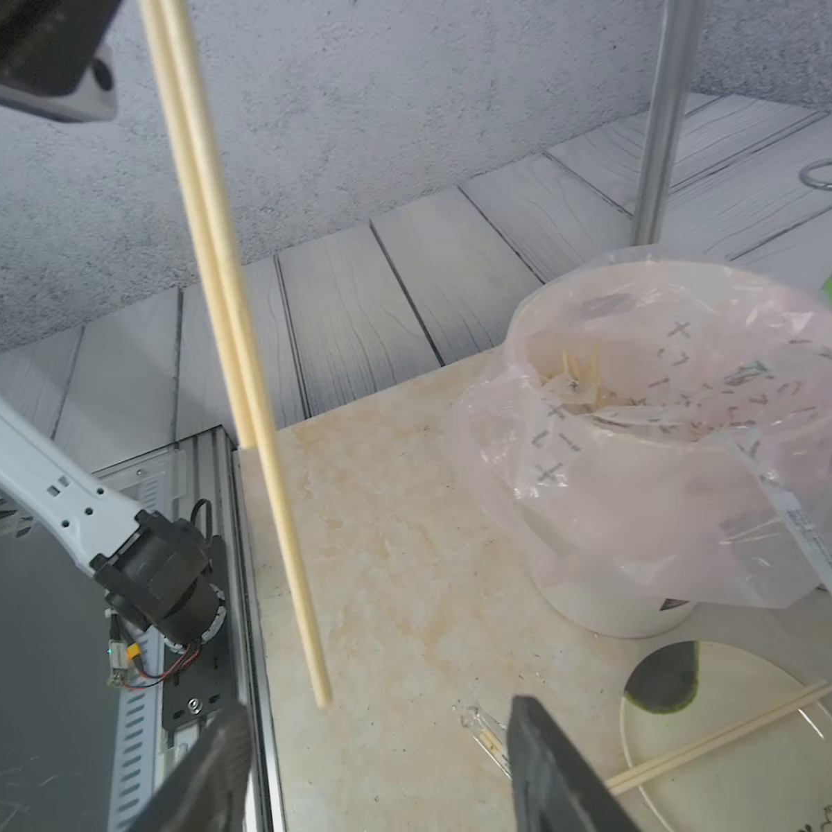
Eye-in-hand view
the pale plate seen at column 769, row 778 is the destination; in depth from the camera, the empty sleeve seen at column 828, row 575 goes farther
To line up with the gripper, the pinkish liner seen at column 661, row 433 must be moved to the left in this image.
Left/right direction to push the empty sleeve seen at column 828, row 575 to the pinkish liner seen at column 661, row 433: left.
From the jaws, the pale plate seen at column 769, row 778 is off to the right as seen in the photo.
